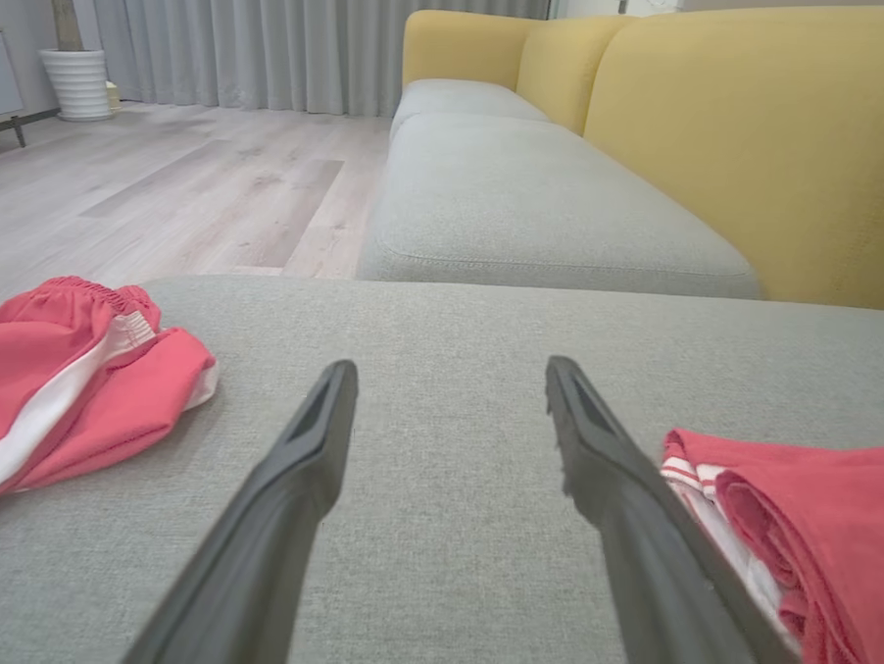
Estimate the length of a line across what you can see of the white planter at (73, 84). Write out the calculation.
Physical size ≈ 27.4 cm
Edges: (53, 87), (104, 81)
Size in pixels = √((104 - 53)² + (87 - 81)²) = 51 px
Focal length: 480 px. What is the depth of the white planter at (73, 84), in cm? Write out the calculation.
Distance = focal length × physical size / size in pixels = 480 × 27.4 / 51 = 257.9 cm
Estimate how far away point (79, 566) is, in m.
0.200
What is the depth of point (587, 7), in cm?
243.5
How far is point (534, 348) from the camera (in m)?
0.355
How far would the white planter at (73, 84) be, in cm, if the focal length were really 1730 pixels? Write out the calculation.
Distance = focal length × physical size / size in pixels = 1730 × 27.4 / 51 = 929.5 cm
